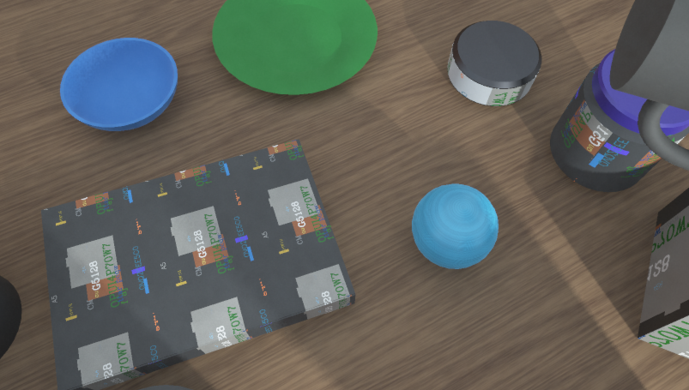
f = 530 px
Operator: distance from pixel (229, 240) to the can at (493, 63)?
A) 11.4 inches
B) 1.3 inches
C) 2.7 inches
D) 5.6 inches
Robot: A
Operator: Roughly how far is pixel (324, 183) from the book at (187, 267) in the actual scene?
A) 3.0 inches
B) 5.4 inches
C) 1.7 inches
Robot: B
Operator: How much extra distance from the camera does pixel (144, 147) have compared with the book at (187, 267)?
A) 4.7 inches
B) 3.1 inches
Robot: B
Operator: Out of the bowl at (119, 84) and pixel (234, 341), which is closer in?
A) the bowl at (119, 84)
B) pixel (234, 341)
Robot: B
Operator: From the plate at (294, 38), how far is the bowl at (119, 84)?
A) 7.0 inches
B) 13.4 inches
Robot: A
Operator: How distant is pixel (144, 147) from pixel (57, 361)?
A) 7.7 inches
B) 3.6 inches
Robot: A
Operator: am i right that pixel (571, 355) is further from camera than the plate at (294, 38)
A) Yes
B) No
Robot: B
